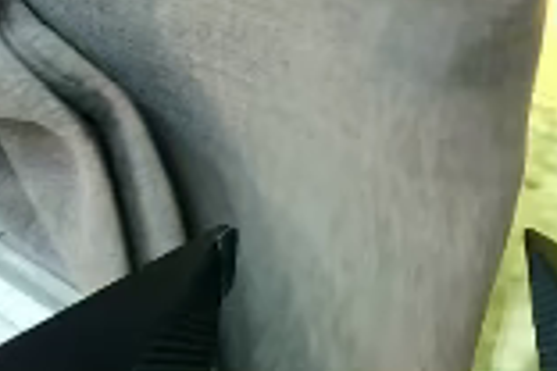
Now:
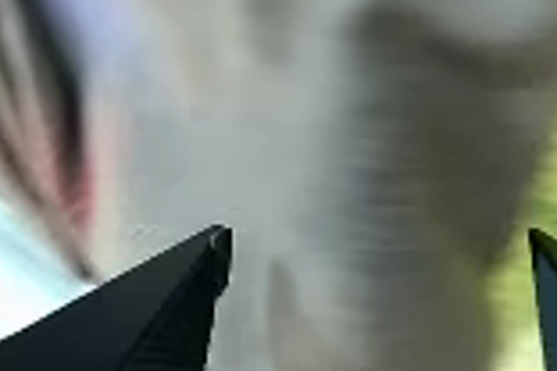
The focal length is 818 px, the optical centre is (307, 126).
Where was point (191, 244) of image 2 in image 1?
on the gripper
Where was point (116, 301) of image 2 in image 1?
on the gripper
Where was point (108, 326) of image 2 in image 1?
on the gripper
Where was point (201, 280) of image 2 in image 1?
on the gripper
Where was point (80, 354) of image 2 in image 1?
on the gripper
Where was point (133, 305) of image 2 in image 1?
on the gripper
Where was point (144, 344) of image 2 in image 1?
on the gripper
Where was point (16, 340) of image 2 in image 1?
on the gripper
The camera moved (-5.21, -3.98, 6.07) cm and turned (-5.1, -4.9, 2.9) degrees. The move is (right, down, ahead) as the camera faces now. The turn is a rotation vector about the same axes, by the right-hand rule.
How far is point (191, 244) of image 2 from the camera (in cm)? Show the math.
Same point in image 1: it moves with the camera, so can't triangulate
Depth by eye ≈ 15.4 cm
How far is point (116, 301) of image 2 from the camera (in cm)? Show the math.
Same point in image 1: it moves with the camera, so can't triangulate
Depth by eye ≈ 12.7 cm
